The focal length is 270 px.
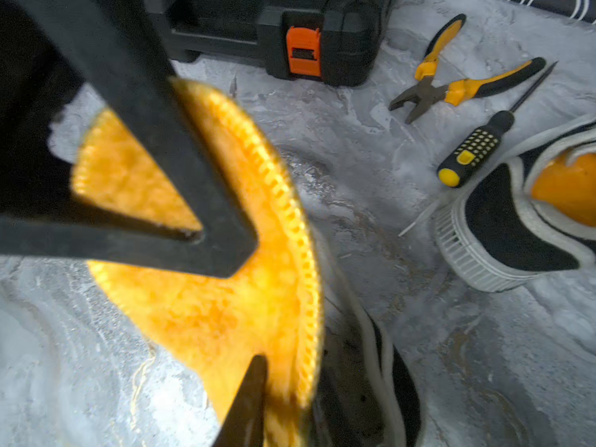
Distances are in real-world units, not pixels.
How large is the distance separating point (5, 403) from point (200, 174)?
0.33m

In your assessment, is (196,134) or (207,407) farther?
(207,407)

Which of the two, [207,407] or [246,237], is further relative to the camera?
[207,407]

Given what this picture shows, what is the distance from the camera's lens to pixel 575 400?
0.20 m

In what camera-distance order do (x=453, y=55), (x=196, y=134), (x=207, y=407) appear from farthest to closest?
(x=453, y=55) → (x=207, y=407) → (x=196, y=134)

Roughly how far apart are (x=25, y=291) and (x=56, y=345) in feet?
0.24

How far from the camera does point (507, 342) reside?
0.21 metres

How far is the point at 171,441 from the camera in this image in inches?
8.06

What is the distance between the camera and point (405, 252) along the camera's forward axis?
9.56 inches

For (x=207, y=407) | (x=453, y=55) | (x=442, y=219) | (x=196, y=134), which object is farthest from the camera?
(x=453, y=55)

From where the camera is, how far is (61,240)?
0.06 meters

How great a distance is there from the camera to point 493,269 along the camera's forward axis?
0.19 metres

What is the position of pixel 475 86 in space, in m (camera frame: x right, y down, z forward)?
(0.180, -0.130, 0.277)

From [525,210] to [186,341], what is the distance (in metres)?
0.20

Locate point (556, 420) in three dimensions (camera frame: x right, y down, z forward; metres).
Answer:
(0.176, 0.125, 0.193)

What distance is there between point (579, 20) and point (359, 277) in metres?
0.39

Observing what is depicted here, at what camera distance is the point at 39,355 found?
9.47 inches

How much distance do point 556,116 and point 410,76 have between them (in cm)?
14.7

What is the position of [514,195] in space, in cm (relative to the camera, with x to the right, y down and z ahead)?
(13.8, -1.7, 17.7)

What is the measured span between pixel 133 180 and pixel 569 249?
23.0 centimetres

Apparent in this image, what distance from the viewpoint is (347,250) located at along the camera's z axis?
247 millimetres

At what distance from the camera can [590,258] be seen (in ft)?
0.56

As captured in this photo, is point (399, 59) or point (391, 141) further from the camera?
point (399, 59)
